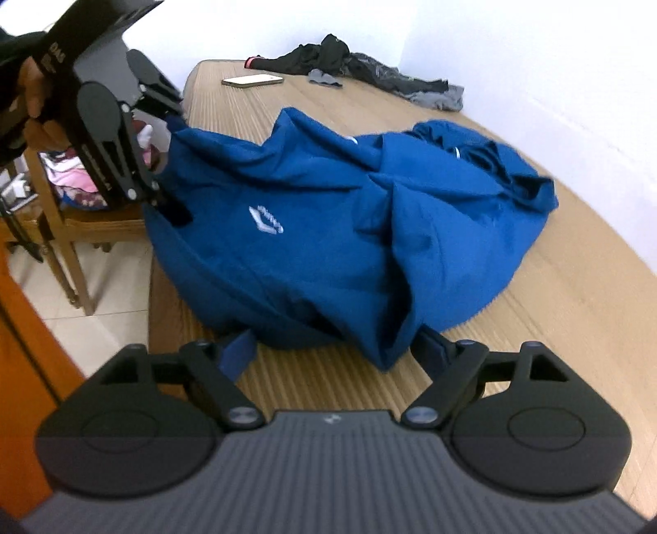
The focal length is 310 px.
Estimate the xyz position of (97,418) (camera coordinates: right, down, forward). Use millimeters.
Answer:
(-54, 32, 49)

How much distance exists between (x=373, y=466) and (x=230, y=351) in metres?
0.070

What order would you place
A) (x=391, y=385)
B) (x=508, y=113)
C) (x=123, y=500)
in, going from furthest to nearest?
(x=508, y=113) → (x=391, y=385) → (x=123, y=500)

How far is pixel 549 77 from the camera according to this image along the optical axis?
50.3 centimetres

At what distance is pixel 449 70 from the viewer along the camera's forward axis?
871 millimetres

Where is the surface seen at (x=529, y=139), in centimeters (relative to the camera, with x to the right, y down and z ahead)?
(51.5, -37.5, 62.8)

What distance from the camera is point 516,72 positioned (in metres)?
0.601

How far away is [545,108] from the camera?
1.806 feet

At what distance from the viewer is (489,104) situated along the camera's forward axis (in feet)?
2.415

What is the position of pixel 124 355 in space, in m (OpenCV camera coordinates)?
(-0.063, 0.022, 0.074)

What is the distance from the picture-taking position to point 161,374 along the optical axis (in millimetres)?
78

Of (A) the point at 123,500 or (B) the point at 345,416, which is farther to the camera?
(B) the point at 345,416

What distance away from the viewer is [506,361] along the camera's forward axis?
0.274 ft

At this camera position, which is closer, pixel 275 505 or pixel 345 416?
pixel 275 505

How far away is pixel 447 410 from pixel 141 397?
71 millimetres

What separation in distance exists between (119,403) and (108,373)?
18 millimetres

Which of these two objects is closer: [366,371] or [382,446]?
[382,446]

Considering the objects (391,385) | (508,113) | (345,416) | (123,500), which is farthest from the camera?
(508,113)

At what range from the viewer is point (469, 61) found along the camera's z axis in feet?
2.500

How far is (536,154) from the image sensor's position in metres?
0.613

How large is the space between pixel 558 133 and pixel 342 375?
2.540ft
